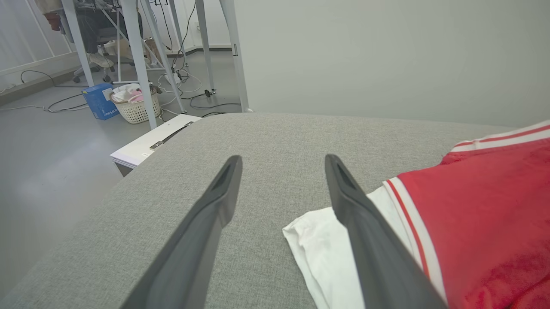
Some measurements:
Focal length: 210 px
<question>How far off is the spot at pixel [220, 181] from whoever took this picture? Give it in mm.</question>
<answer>About 86 mm.</answer>
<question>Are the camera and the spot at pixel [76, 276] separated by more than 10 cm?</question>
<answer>Yes.</answer>
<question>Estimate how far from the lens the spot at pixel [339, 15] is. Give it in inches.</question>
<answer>About 19.8 in.</answer>
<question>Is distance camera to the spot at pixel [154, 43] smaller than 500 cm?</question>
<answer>Yes.</answer>
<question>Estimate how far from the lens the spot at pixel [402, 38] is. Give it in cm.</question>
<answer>About 49.2 cm.</answer>
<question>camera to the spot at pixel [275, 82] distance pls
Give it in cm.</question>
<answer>About 65.6 cm.</answer>
